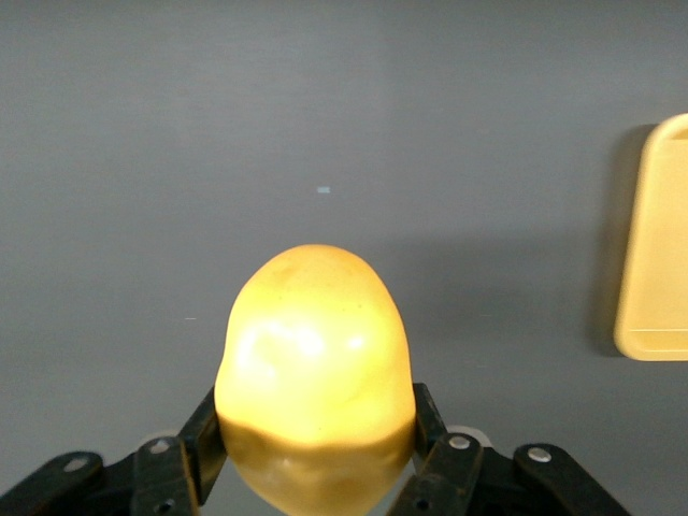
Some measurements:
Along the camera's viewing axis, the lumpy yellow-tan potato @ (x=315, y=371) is 12 cm out.
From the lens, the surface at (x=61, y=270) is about 48 cm away.
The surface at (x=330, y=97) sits 43 cm from the camera.
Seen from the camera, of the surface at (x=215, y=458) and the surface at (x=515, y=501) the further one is the surface at (x=215, y=458).
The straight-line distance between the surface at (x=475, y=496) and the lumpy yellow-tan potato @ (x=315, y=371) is 5 cm.
